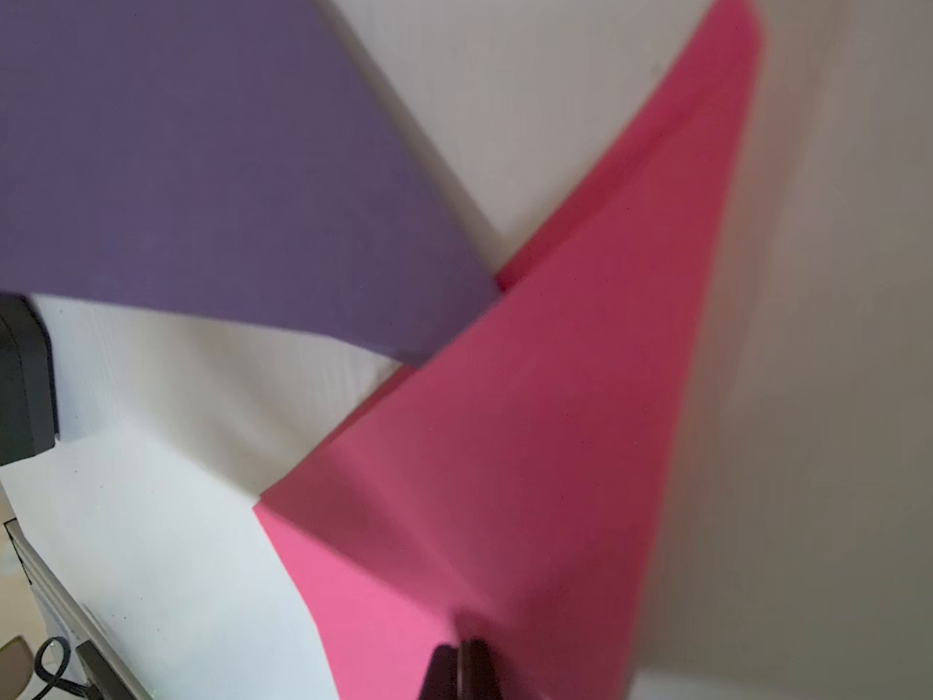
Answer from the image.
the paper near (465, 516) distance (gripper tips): 4 centimeters.
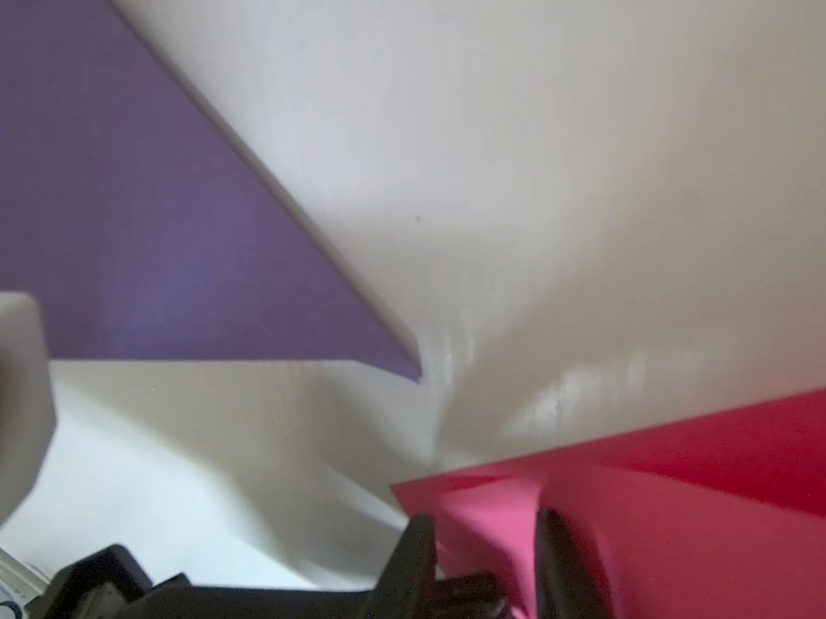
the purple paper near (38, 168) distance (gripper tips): 13 centimeters.
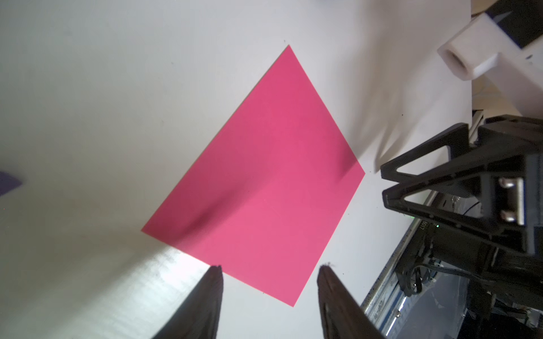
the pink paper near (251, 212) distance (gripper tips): 5 centimeters.
